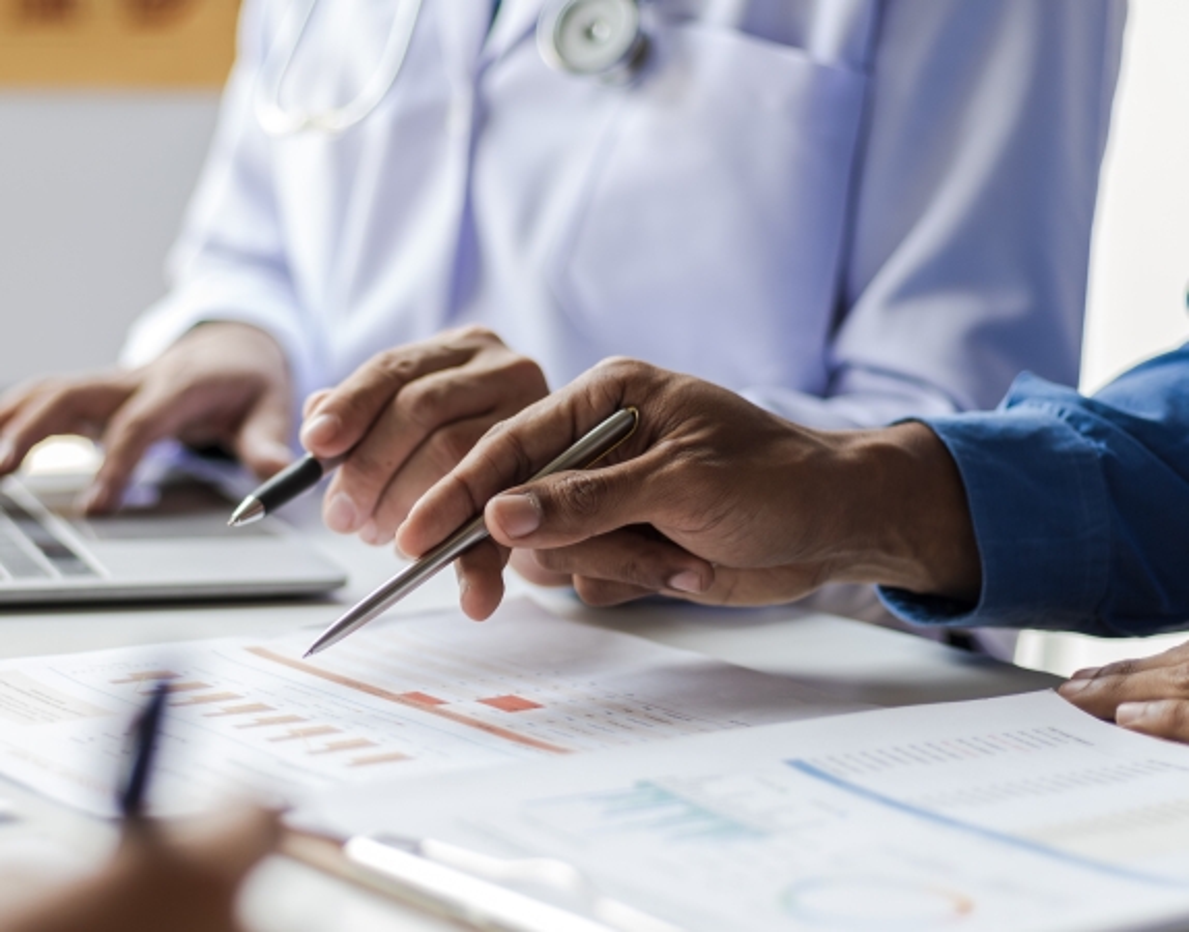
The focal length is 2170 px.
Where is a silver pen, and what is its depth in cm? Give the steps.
Location: (475, 533)
Edges: (305, 653), (636, 413)
Span in the image = sqrt((636 - 305)**2 + (653 - 413)**2) = 409 px
Real span ~ 12.6 cm
Distance = focal length * real span / span in the image = 2170 * 12.6 / 409 = 66.9 cm
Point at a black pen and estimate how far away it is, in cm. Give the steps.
Location: (141, 754)
Edges: (125, 821), (160, 682)
Span in the image = sqrt((160 - 125)**2 + (821 - 682)**2) = 143 px
Real span ~ 3.8 cm
Distance = focal length * real span / span in the image = 2170 * 3.8 / 143 = 57.7 cm
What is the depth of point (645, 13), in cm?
98.6
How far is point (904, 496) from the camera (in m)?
0.714
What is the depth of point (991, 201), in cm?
89.7
